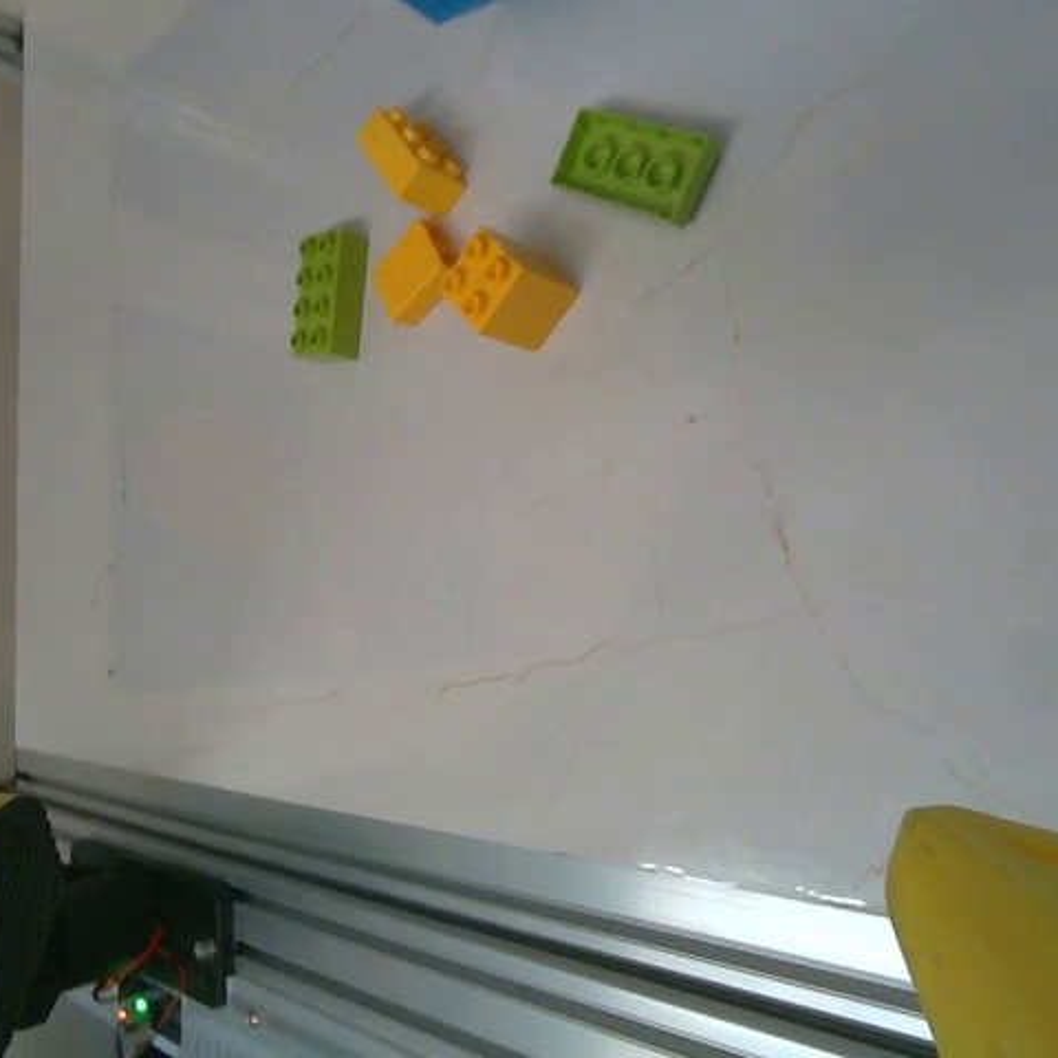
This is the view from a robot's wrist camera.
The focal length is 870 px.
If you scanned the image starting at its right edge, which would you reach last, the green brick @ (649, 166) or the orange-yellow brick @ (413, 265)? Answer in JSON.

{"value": "the orange-yellow brick"}

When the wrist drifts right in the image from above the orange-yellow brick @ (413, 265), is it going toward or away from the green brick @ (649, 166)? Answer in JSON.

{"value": "toward"}

